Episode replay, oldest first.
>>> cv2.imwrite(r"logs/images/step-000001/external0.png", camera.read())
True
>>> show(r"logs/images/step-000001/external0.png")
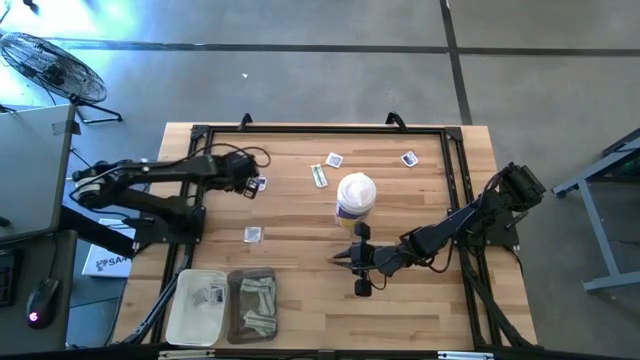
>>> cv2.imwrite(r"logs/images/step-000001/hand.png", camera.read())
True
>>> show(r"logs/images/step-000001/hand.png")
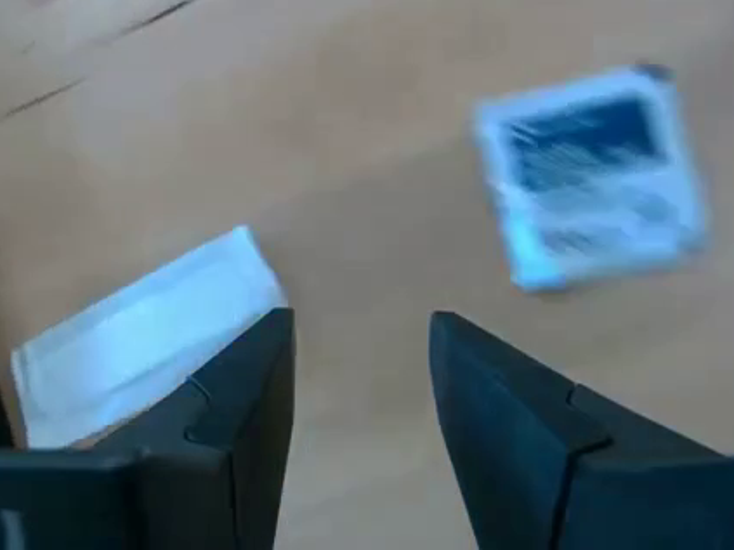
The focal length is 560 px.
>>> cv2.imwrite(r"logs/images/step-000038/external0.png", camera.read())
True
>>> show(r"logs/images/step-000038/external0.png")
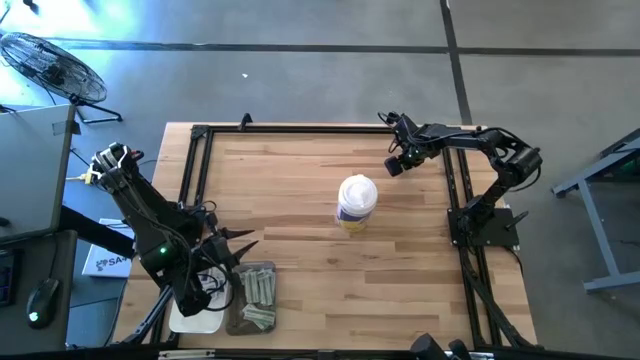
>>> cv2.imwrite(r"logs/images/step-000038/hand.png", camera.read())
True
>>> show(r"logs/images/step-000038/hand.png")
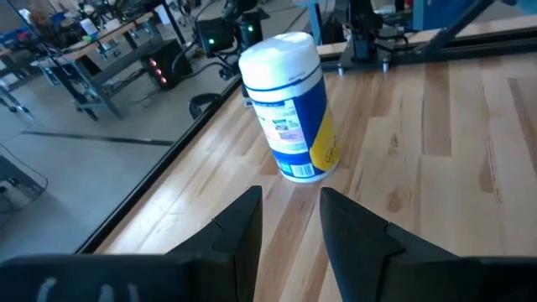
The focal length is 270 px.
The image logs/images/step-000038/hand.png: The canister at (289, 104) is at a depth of 35 cm.
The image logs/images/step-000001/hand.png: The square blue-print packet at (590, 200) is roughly 6 cm across.
